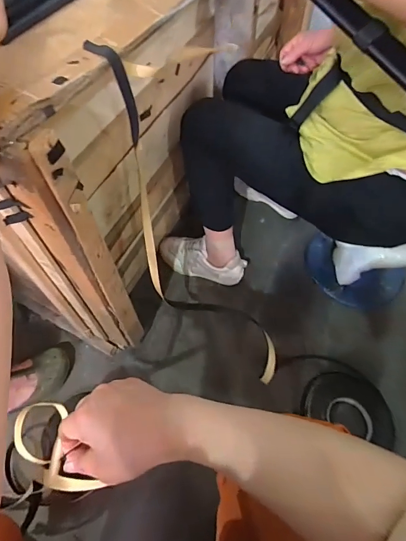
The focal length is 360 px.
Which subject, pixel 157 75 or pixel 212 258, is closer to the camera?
pixel 157 75

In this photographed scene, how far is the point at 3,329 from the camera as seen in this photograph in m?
0.219

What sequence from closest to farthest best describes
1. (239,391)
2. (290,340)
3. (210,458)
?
(210,458) → (239,391) → (290,340)

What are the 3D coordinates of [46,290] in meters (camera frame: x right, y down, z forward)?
(-0.266, 0.029, 0.607)

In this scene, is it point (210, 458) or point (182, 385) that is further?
point (182, 385)

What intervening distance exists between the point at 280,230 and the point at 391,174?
502mm

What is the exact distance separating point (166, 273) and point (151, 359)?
0.703 ft

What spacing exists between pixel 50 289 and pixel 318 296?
0.601 metres

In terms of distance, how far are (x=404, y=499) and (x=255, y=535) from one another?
0.136 meters

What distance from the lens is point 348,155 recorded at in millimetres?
476

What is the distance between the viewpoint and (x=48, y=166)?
336 millimetres

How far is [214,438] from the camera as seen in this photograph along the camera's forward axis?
0.306m

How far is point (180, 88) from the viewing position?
694mm

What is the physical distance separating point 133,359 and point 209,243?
0.308m

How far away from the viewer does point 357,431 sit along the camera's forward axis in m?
0.776

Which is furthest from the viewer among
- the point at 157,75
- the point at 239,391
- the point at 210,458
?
the point at 239,391

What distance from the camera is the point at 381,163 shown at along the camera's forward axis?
449 millimetres

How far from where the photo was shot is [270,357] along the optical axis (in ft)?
2.414

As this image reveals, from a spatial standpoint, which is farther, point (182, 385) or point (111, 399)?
point (182, 385)

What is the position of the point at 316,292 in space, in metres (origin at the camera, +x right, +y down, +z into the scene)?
(0.264, 0.043, 0.899)

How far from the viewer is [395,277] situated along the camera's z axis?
0.911m

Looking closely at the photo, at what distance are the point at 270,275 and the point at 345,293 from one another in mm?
174

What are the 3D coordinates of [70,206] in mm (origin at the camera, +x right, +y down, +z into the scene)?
(-149, -73, 389)
